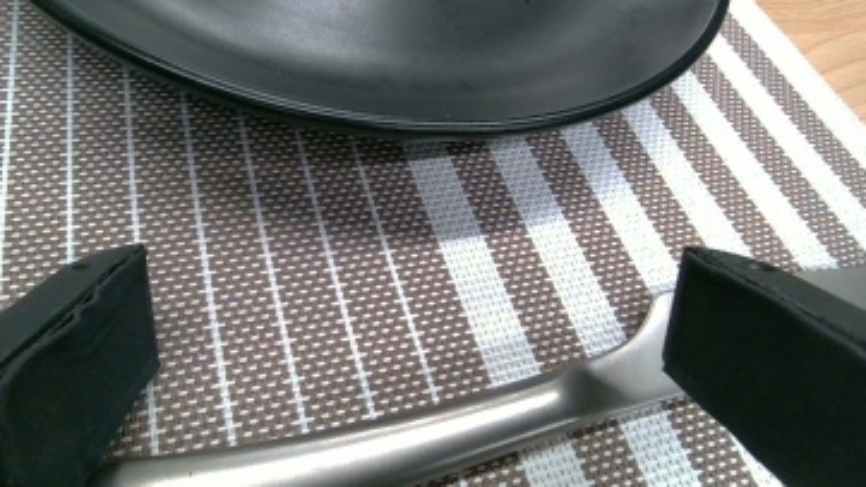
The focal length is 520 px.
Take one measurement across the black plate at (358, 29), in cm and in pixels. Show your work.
Actual size ~ 13.9 cm
Edges: (92, 39), (711, 39)
Size in pixels = 711 - 92 = 619 px
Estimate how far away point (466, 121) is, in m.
0.099
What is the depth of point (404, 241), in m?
0.116
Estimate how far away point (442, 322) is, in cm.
10.8
